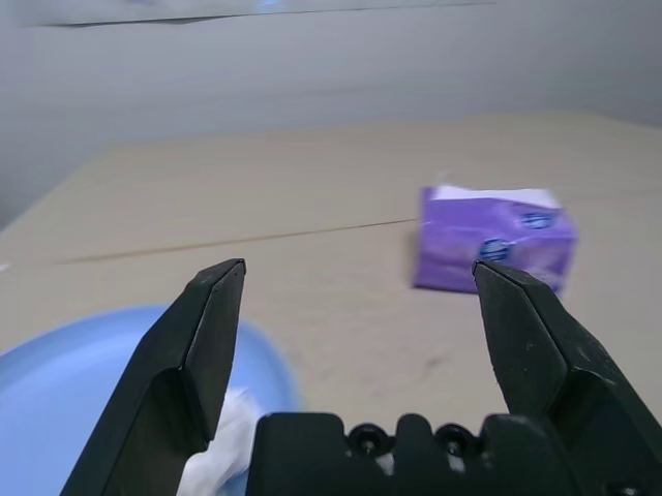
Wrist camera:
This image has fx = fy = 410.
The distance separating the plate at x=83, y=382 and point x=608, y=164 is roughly 71.0cm.
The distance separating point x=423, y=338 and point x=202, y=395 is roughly 23.0cm.
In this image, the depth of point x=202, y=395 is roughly 8.2cm.
